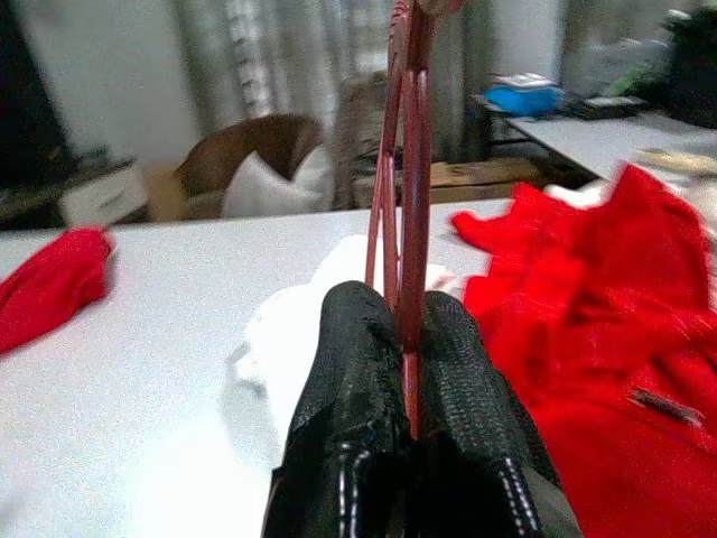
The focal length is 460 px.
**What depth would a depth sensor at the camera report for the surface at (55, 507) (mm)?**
Approximately 287 mm.

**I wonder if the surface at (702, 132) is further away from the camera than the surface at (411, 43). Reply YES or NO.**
YES.

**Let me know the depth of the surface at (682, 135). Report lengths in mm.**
Approximately 902 mm.

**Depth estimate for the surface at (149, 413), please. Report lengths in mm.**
Approximately 356 mm.

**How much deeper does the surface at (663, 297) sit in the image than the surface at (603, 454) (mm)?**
Approximately 113 mm.

